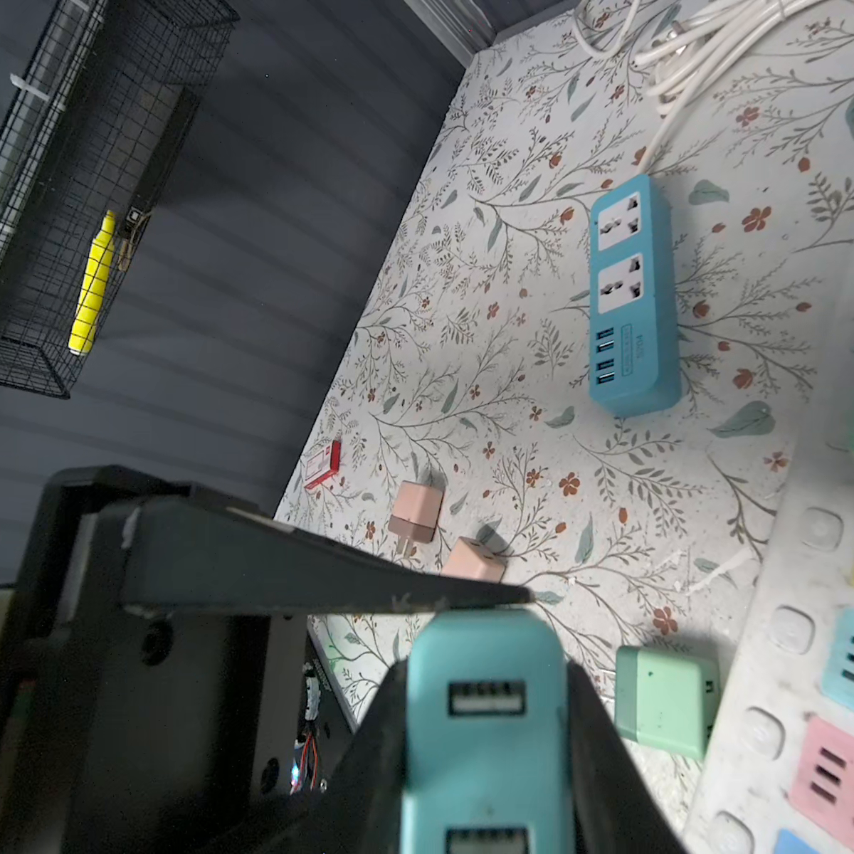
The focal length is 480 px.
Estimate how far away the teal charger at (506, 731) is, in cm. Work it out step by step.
Real size ≈ 2.5 cm
Edge pixels: (406, 731), (567, 731)
Apparent size = 567 - 406 = 161 px
Depth = focal length × real size / apparent size = 480 × 2.5 / 161 = 7.5 cm
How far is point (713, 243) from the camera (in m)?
0.32
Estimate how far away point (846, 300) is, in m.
0.23
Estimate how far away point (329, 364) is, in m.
0.72
